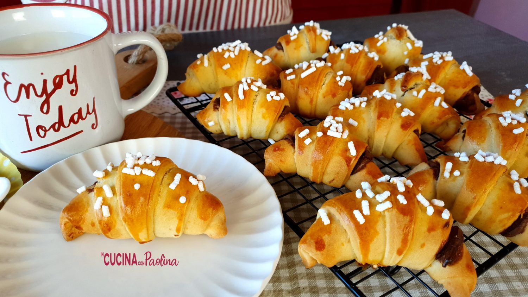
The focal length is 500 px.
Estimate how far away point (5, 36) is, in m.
0.354
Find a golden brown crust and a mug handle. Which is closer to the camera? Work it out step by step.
Golden brown crust: at (144, 206), depth ~ 30.4 cm
Mug handle: at (160, 70), depth ~ 39.7 cm
Compare the depths: 30.4 < 39.7
Closer to the camera: golden brown crust
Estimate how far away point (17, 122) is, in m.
0.332
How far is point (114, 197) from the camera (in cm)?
31.0
